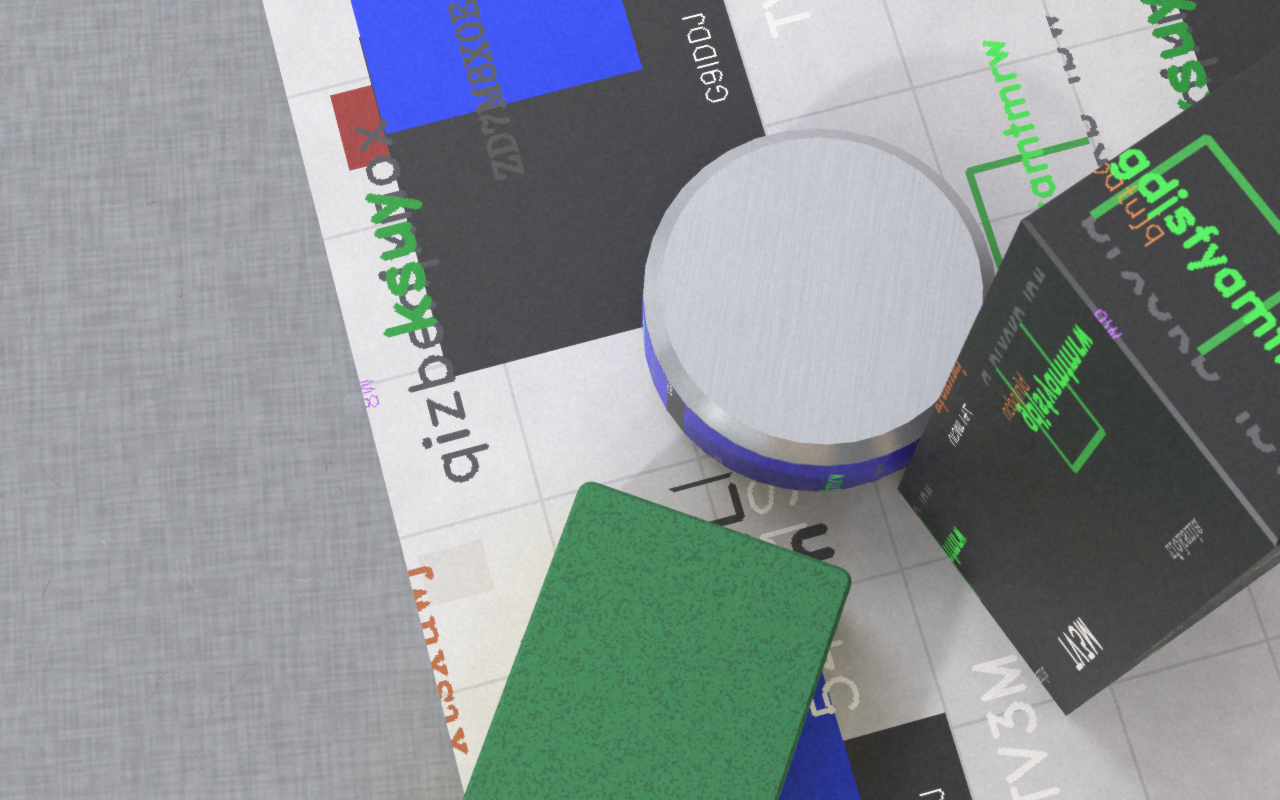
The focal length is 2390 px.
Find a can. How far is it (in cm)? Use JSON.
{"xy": [811, 306], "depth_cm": 56.7}
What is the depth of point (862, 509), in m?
0.59
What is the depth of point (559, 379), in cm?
59.9
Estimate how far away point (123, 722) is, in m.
0.58
